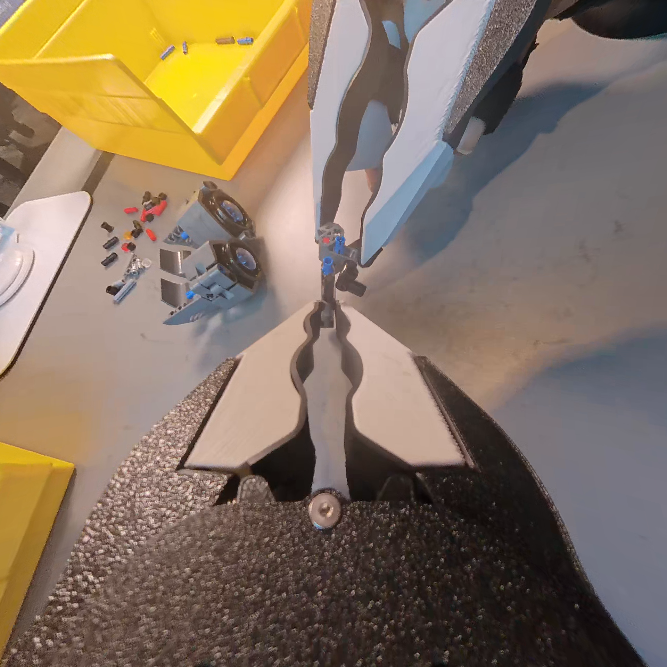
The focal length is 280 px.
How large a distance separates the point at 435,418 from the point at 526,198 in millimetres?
161

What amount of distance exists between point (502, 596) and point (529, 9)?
0.152m

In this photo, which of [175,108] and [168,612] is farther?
[175,108]

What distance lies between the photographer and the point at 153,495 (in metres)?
0.058

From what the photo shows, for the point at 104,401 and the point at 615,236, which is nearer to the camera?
the point at 615,236

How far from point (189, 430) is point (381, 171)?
12.7 centimetres

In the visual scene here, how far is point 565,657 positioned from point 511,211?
0.614 ft

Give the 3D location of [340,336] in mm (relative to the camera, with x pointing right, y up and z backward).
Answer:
(3, -2, -139)

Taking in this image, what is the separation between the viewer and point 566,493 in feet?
0.385

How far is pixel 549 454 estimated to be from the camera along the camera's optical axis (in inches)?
4.85

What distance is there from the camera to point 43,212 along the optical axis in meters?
0.343

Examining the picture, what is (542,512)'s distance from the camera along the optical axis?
0.056 meters

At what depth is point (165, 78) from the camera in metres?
0.363

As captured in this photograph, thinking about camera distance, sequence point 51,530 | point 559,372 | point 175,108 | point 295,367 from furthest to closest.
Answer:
1. point 175,108
2. point 51,530
3. point 559,372
4. point 295,367

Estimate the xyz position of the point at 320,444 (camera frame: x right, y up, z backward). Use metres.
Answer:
(-0.007, -0.062, -0.155)

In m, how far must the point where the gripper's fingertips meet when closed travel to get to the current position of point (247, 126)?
0.186

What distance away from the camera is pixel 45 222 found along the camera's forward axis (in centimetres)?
33.2

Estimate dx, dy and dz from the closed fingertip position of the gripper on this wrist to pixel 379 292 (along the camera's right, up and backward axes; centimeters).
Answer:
(2.9, 1.1, -2.2)

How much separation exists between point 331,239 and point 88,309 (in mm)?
253

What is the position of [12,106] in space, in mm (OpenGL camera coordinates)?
(-1782, 1259, -1554)

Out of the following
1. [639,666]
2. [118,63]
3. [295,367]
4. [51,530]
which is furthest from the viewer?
[51,530]

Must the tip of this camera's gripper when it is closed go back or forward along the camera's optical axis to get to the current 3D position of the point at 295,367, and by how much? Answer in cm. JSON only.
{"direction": "back", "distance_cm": 6.0}

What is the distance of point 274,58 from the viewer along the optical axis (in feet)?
0.736

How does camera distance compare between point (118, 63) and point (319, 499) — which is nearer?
point (319, 499)

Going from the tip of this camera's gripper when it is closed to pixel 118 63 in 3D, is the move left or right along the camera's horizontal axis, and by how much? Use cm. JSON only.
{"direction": "left", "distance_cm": 12.5}

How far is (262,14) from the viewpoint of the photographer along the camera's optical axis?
0.965 feet
